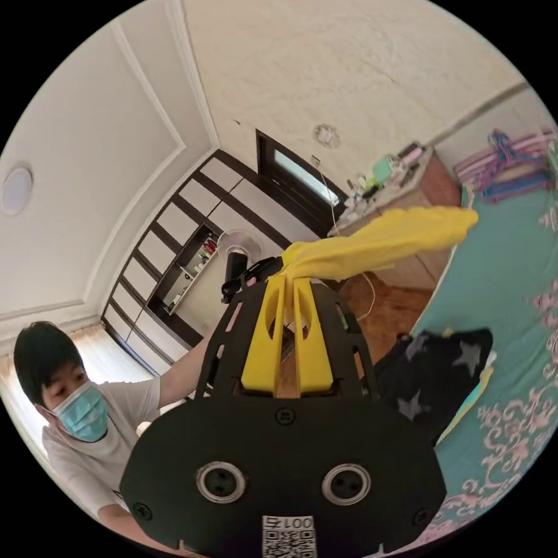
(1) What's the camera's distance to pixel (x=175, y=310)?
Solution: Approximately 10.2 ft.
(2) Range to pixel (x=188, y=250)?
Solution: Approximately 9.4 ft.
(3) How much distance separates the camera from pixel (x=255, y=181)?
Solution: Approximately 9.0 ft.
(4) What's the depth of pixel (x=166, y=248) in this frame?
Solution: Approximately 8.7 ft.
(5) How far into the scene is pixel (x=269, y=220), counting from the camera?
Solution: Approximately 9.2 ft.
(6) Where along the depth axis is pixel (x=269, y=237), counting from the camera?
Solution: Approximately 9.2 ft.
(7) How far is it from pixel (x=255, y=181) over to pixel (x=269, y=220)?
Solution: Approximately 2.4 ft.
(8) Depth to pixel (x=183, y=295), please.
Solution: Approximately 9.8 ft.
